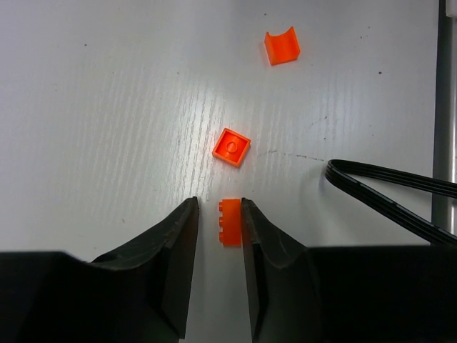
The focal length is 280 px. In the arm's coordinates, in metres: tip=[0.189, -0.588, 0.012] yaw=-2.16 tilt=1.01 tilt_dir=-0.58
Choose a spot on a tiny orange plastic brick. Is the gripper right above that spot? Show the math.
Tiny orange plastic brick: pixel (229, 206)
Where the gripper would land: (218, 206)
Offset right in the picture ≈ 0.005 m
Offset up in the picture ≈ 0.000 m
Picture right, in the arm's axes = (cos(yaw), sin(yaw)) = (cos(-2.16), sin(-2.16)) = (-0.556, -0.831)
Picture up, in the arm's axes = (-sin(yaw), cos(yaw)) = (0.831, -0.556)
Move = offset right * picture right + offset up * picture up = 0.005 * (-0.556, -0.831) + 0.000 * (0.831, -0.556) = (-0.003, -0.004) m
Goal = tip + move = (0.189, -0.588) + (-0.003, -0.004) = (0.186, -0.592) m
Length of the move = sqrt((-0.003)^2 + (-0.004)^2) = 0.005 m
Lined up (within 0.02 m)? 0.005 < 0.02, so yes
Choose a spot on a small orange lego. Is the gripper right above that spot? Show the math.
Small orange lego: pixel (283, 49)
Where the gripper would land: (218, 206)
Offset right in the picture ≈ 0.036 m
Offset up in the picture ≈ 0.088 m
Picture right, in the arm's axes = (cos(yaw), sin(yaw)) = (cos(-2.16), sin(-2.16)) = (-0.556, -0.831)
Picture up, in the arm's axes = (-sin(yaw), cos(yaw)) = (0.831, -0.556)
Move = offset right * picture right + offset up * picture up = 0.036 * (-0.556, -0.831) + 0.088 * (0.831, -0.556) = (0.053, -0.079) m
Goal = tip + move = (0.189, -0.588) + (0.053, -0.079) = (0.242, -0.667) m
Length of the move = sqrt(0.053^2 + (-0.079)^2) = 0.095 m
Lined up (within 0.02 m)? 0.095 >= 0.02, so no
